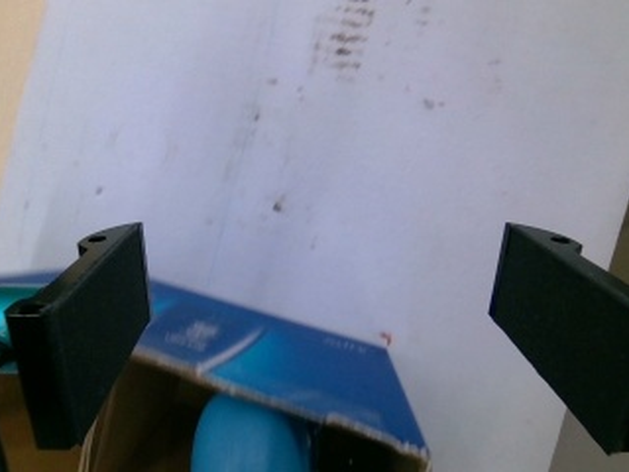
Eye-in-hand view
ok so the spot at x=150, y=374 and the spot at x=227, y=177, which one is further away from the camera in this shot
the spot at x=227, y=177
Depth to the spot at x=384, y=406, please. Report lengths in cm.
approx. 21.0 cm
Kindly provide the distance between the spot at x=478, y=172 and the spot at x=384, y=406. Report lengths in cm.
approx. 21.0 cm
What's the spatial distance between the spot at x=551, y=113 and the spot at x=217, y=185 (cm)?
approx. 26.8 cm
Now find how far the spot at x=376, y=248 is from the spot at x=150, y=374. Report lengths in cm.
approx. 19.2 cm
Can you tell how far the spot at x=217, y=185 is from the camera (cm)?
approx. 35.0 cm
